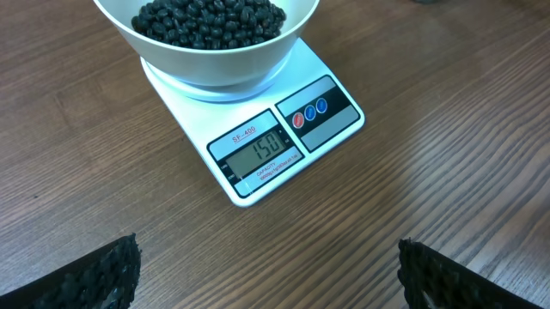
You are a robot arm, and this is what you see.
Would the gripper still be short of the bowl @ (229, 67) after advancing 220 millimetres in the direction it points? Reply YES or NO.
NO

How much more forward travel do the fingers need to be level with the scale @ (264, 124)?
164 millimetres

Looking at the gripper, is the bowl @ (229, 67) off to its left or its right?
left

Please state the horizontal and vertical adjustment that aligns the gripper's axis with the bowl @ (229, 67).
31 millimetres left, then 43 millimetres up

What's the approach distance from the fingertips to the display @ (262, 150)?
148 millimetres

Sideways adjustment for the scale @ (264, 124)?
10 millimetres left

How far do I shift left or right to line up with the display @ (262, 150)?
11 millimetres left

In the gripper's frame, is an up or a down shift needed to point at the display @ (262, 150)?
down

